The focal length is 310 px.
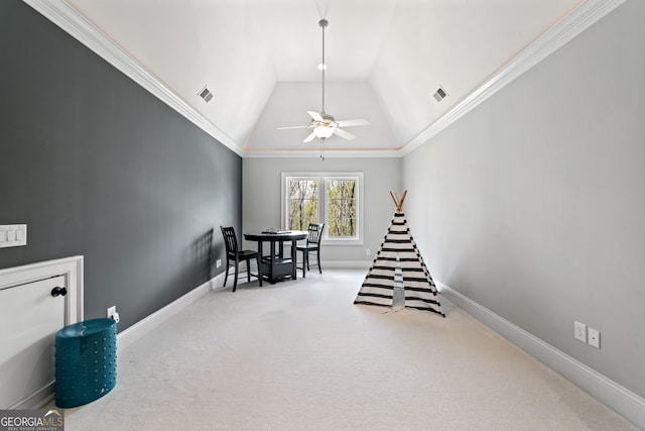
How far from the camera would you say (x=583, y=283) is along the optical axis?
2.07 metres

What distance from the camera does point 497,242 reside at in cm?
308

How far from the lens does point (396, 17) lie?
12.3ft

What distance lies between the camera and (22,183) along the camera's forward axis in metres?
1.77

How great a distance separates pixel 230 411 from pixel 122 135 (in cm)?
231

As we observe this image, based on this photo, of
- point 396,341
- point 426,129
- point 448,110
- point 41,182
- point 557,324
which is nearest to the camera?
point 41,182

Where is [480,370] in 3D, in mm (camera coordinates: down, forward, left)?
(1132, 2287, -1150)

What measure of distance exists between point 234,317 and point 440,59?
12.1 ft

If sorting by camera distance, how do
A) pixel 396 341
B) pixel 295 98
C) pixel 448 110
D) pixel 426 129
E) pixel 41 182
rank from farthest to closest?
pixel 295 98 → pixel 426 129 → pixel 448 110 → pixel 396 341 → pixel 41 182

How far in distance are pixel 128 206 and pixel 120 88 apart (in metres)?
0.99

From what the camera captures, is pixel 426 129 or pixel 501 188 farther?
pixel 426 129

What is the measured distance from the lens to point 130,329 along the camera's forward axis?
2719 mm

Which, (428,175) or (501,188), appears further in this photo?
(428,175)

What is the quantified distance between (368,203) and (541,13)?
4.61 m

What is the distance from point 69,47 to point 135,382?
7.51 ft

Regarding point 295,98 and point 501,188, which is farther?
point 295,98

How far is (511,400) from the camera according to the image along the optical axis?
193cm

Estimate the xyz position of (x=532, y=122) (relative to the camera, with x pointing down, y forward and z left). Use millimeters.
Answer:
(-758, 2564, -1718)

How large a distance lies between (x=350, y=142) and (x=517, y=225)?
4187 millimetres

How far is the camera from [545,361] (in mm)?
2377

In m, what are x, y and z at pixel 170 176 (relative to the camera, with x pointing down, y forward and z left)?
(-0.44, 3.49, 1.69)

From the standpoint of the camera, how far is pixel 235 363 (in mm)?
2400

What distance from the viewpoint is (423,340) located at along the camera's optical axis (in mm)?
2848
